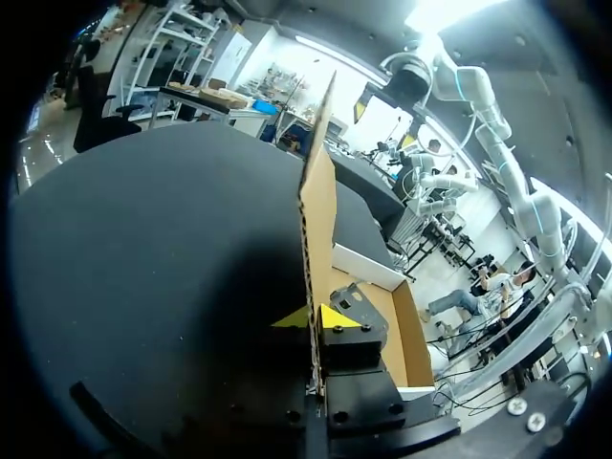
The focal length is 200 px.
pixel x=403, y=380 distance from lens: 0.195 metres
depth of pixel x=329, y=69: 3.353 metres
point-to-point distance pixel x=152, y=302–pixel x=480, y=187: 6.381 metres
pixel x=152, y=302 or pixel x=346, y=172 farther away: pixel x=346, y=172
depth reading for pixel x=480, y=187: 4.111 metres
